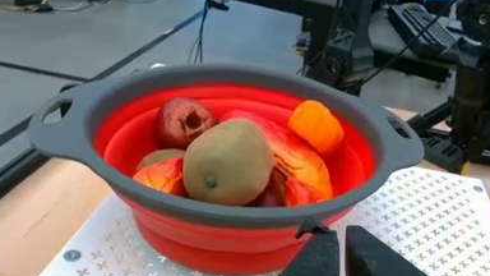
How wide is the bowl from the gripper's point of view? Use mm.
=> 170 millimetres.
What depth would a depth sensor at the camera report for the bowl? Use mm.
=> 215 millimetres.
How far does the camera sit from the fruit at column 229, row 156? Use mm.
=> 220 millimetres.
